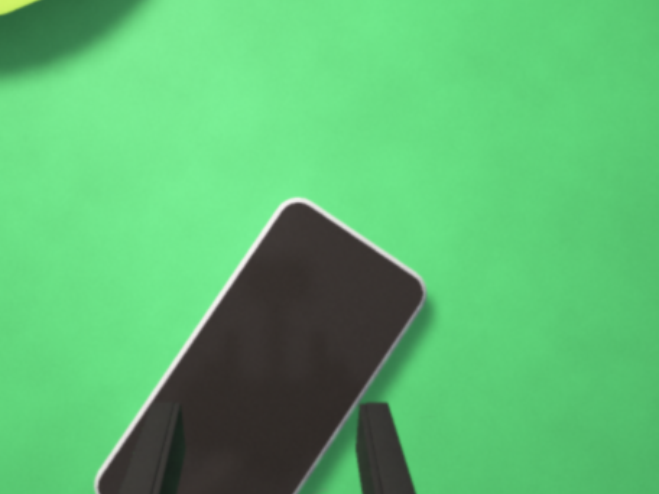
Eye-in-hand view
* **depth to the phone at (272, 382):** 0.226 metres.
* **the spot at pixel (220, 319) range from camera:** 0.226 metres.
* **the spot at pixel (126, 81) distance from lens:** 0.236 metres.
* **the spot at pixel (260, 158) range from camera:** 0.239 metres.
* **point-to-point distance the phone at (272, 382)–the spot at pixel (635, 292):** 0.161 metres.
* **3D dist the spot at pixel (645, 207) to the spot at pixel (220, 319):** 0.190 metres.
